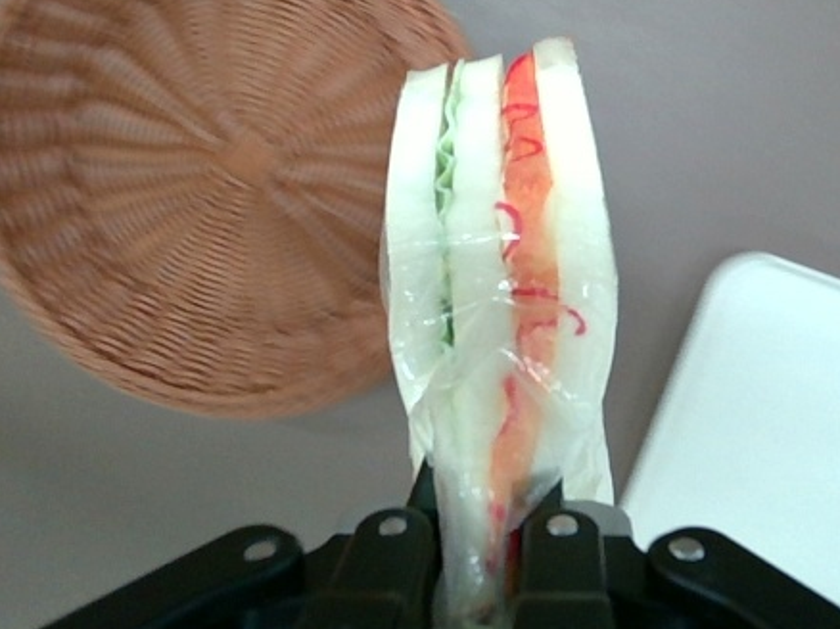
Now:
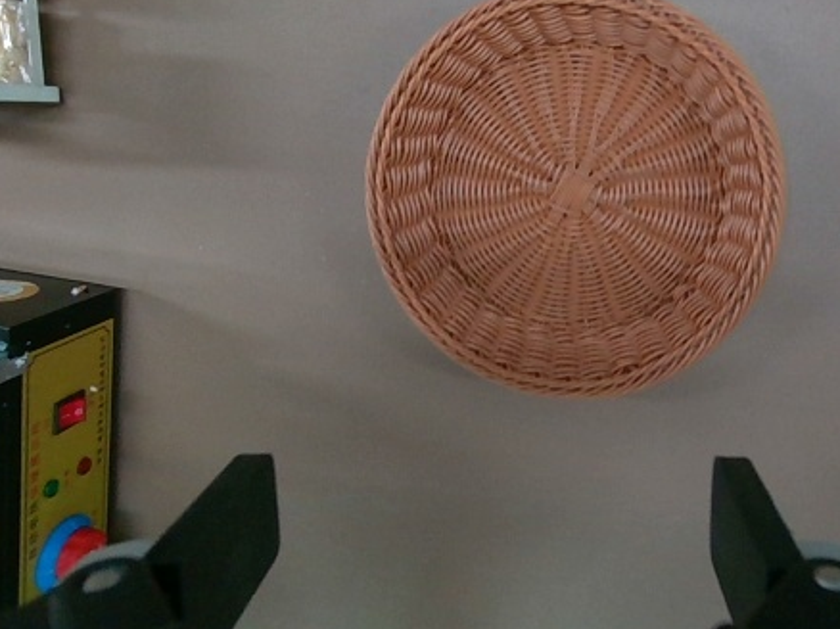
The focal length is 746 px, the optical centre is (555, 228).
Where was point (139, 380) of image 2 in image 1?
out of view
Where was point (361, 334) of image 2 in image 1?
out of view
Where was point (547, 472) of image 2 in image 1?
[161, 492]
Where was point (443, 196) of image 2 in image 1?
[88, 127]
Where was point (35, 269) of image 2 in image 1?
out of view
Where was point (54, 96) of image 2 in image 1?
out of view
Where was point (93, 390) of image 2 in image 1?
out of view
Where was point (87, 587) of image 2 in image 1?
on the gripper
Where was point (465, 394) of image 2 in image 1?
[74, 377]
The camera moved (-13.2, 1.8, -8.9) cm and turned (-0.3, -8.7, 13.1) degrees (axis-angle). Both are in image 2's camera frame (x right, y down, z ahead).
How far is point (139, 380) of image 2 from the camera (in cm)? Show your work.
Match in image 1: out of view, so can't triangulate
Depth by eye ≈ 62.7 cm
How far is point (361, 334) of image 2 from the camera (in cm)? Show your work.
Match in image 1: out of view, so can't triangulate
Depth by eye ≈ 60.5 cm
